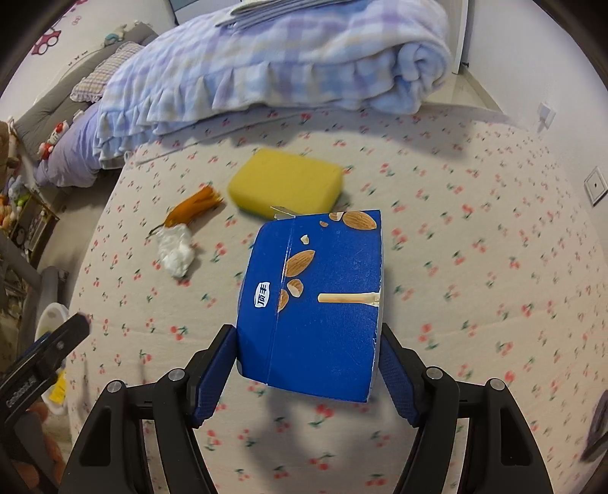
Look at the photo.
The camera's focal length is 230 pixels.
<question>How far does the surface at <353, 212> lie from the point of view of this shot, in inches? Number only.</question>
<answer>4.6</answer>
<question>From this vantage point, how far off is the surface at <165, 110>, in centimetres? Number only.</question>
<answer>22.6</answer>
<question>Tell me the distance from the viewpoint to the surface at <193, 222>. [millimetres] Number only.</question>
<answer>212</answer>
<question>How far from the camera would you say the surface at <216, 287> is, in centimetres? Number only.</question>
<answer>18.1</answer>
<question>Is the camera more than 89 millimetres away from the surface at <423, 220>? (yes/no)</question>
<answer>Yes</answer>
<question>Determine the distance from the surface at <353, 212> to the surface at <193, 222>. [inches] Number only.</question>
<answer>6.6</answer>
